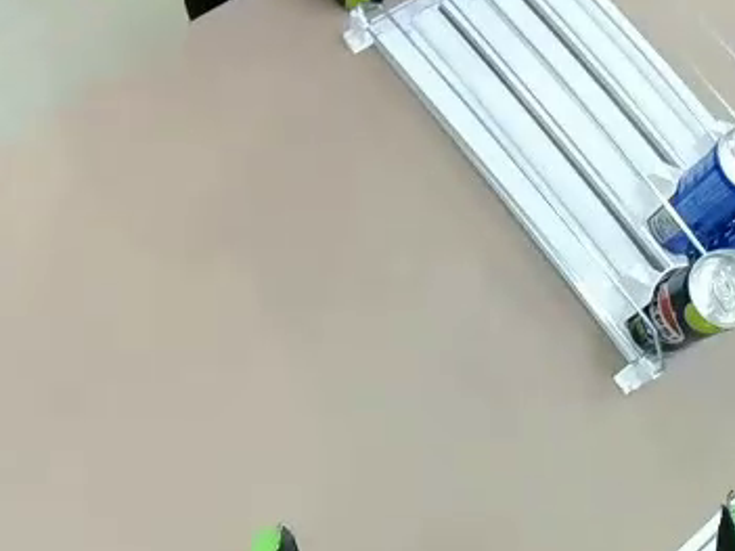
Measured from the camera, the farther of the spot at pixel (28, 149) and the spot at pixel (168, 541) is the spot at pixel (28, 149).
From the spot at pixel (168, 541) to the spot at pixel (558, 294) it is 353 millimeters.
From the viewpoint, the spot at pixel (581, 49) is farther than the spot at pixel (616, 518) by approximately 106 millimeters.
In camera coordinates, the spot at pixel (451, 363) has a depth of 566 millimeters.
